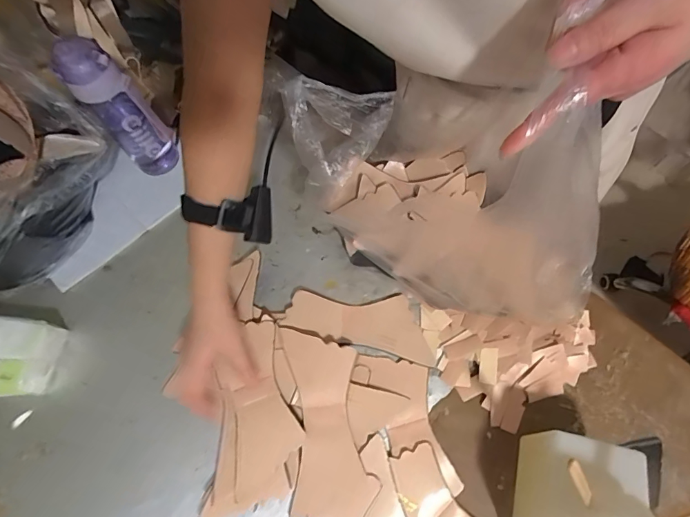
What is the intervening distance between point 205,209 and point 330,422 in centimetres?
30.2

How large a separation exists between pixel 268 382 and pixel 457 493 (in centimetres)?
27.7

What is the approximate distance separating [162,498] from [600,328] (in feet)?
2.072

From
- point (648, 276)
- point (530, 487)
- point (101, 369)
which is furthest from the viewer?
point (648, 276)

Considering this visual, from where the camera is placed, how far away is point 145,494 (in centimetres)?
53.1

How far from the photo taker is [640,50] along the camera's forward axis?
22.4 centimetres

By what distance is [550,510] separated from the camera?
0.426 metres

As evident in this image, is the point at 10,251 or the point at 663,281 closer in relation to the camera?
the point at 10,251

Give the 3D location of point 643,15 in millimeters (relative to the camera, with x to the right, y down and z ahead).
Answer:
(165, -134, 216)

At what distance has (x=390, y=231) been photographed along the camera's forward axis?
0.572 meters

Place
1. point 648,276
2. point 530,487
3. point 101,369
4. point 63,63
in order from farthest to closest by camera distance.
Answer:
1. point 648,276
2. point 101,369
3. point 63,63
4. point 530,487

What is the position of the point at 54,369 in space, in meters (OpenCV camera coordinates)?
(-0.396, 0.152, 0.589)

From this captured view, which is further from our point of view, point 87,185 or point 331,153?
point 87,185

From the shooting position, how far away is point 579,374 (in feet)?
1.786

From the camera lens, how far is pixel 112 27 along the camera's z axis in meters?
0.711

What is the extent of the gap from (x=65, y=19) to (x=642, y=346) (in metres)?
1.003

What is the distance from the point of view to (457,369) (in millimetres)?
552

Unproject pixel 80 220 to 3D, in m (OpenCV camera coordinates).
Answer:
(-0.408, -0.059, 0.665)

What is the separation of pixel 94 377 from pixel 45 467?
0.117 m

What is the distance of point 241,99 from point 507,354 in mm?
452

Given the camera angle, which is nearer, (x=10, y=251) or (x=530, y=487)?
(x=530, y=487)

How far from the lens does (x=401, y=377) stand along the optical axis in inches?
22.03

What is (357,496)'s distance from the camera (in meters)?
0.499
